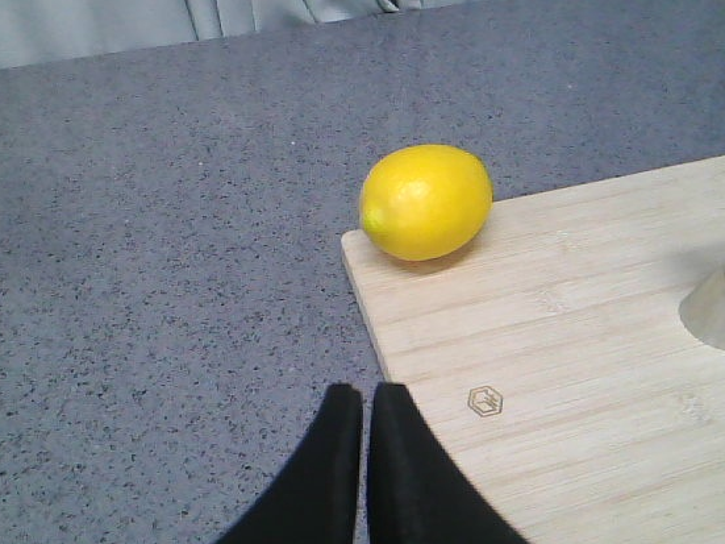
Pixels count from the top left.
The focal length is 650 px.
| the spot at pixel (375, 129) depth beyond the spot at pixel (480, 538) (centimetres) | 44.6 |
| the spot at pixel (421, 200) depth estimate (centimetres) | 33.8 |
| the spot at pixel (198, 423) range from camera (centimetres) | 33.5 |
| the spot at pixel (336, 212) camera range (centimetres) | 44.6 |
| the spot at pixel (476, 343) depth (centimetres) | 34.3 |
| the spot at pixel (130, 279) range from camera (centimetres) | 40.7 |
